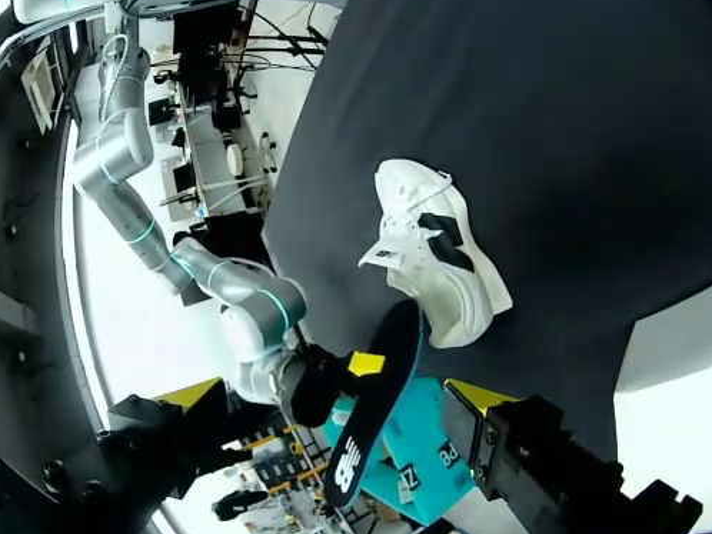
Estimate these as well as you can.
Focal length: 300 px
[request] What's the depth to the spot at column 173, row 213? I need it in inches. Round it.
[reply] 124 in
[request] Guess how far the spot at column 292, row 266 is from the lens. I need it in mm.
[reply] 1034 mm
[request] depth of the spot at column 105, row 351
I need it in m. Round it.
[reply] 2.41 m
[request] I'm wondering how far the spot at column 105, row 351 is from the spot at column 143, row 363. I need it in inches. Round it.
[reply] 20 in
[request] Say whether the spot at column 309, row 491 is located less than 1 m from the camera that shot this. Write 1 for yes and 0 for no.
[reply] 0
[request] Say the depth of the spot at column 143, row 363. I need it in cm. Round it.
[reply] 259 cm
